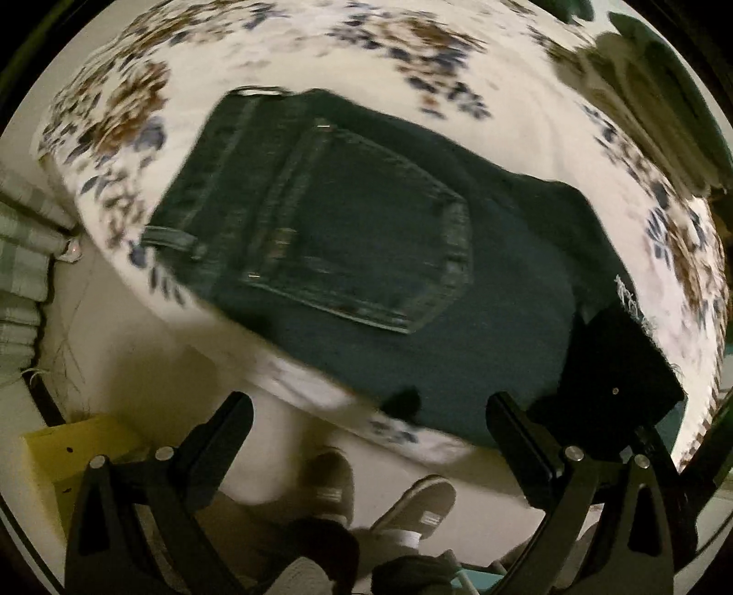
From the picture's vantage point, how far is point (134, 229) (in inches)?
6.42

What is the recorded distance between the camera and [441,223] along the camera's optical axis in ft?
0.507

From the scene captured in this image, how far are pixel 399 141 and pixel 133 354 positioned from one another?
0.911 m

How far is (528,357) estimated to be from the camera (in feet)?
0.535

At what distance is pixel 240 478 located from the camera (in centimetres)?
61.1

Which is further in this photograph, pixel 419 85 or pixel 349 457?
pixel 349 457

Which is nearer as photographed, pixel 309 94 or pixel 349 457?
pixel 309 94

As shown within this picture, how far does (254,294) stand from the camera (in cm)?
14.3

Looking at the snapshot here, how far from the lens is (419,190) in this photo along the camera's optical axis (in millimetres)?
152

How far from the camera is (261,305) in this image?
0.143m

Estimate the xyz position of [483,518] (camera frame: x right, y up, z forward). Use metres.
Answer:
(0.361, -0.643, 0.636)

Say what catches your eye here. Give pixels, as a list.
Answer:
- floral bedspread (284,60)
- yellow box (77,452)

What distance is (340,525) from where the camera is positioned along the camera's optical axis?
0.480 metres

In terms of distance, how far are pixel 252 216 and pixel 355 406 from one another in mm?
130

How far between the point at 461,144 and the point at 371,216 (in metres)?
0.107

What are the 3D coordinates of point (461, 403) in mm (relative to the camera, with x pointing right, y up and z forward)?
(57, -56, 158)

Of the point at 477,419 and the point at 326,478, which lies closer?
the point at 477,419

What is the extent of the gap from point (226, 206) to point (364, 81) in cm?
15.9
